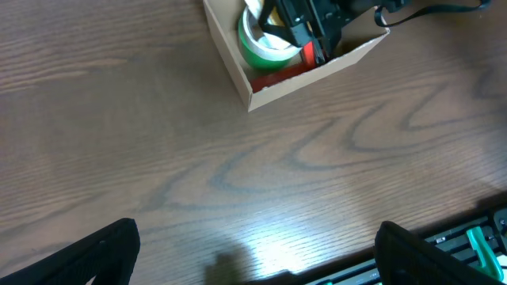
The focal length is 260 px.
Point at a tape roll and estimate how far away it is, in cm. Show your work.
Pixel: (264, 58)
Endpoints: (238, 28), (284, 64)
Apparent size = sqrt((284 - 238)^2 + (64 - 28)^2) = 58 px
Real size: about 7.7 cm
Distance = focal length * real size / apparent size = 260 * 7.7 / 58 = 34.5 cm
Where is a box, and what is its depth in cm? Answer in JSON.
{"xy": [363, 34], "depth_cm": 35.6}
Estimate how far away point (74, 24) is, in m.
0.39
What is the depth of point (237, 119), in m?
0.39
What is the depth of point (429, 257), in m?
0.07
